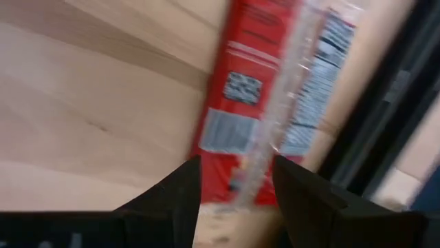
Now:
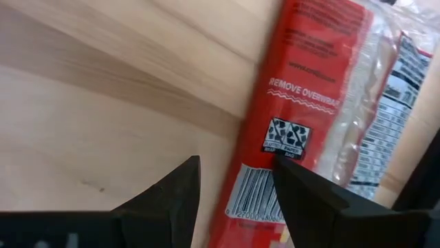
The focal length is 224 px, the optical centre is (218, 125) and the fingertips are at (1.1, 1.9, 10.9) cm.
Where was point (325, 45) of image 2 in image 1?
[269, 15]
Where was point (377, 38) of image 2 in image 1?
[309, 11]
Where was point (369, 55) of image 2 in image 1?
[303, 24]
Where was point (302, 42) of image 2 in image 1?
[252, 13]
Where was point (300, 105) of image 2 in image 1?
[252, 62]
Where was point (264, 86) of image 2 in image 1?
[224, 47]
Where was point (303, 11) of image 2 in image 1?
out of view
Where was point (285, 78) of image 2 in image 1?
[240, 41]
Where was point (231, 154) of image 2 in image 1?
[202, 101]
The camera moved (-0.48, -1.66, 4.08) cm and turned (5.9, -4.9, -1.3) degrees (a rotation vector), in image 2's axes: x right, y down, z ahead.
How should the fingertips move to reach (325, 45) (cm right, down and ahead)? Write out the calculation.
Same point in image 1: (269, 15)
Lens distortion: small
With the camera's turn undone = (269, 15) rotated by (-5.9, 4.9, 1.3) degrees = (289, 42)
Disparity in x = 289 - 325 = -36 px
Pixels from centre = 289 - 218 = 71 px
Depth = (focal length * move right - pixels from centre * move ahead) / disparity = (224 * (-0.48) - 71 * 4.08) / (-36) = (-107.52 - 289.68) / (-36) = -397.2 / (-36) = 11.0 cm
Right of the camera = (x - centre x) * depth / focal length = (325 - 218) * 11.0 / 224 = 5.3 cm
Down from the camera = (y - centre y) * depth / focal length = (45 - 125) * 11.0 / 224 = -3.9 cm
Offset = (right, down, depth) - fingertips = (5.3, -3.9, 11.0) - (1.1, 1.9, 10.9) = (4.2, -5.8, 0.1) cm
Would closing now pinch that exact spot? no
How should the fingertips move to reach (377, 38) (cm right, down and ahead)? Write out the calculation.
Same point in image 1: (309, 11)
Lens distortion: small
With the camera's turn undone = (309, 11) rotated by (-5.9, 4.9, 1.3) degrees = (330, 37)
Disparity in x = 330 - 377 = -47 px
Pixels from centre = 330 - 218 = 112 px
Depth = (focal length * move right - pixels from centre * move ahead) / disparity = (224 * (-0.48) - 112 * 4.08) / (-47) = (-107.52 - 456.96) / (-47) = -564.48 / (-47) = 12.0 cm
Right of the camera ~ 8.7 cm
Down from the camera ~ -4.8 cm
Offset = (right, down, depth) - fingertips = (8.7, -4.8, 12.0) - (1.1, 1.9, 10.9) = (7.6, -6.7, 1.1) cm
Would closing now pinch that exact spot? no
